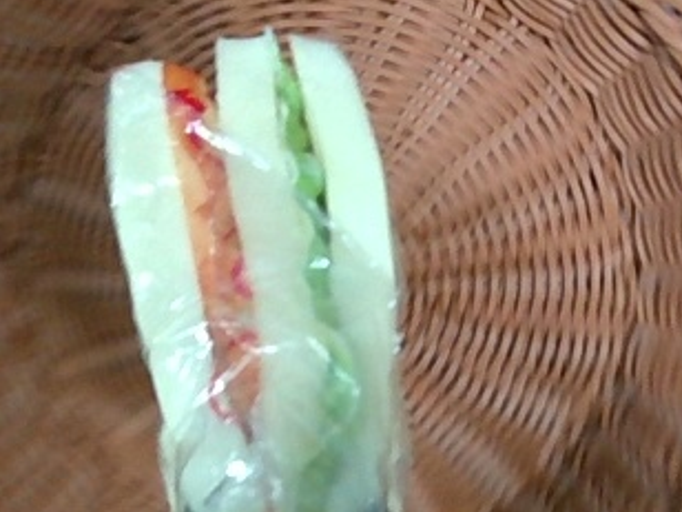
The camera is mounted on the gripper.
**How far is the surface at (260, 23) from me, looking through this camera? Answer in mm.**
~284 millimeters

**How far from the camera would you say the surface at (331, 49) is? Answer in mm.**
~142 millimeters

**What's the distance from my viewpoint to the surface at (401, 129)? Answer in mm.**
~286 millimeters

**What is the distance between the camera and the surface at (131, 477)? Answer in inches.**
~13.0 inches

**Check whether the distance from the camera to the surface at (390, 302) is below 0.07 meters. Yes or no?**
no

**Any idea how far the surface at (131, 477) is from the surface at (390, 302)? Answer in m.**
~0.226 meters

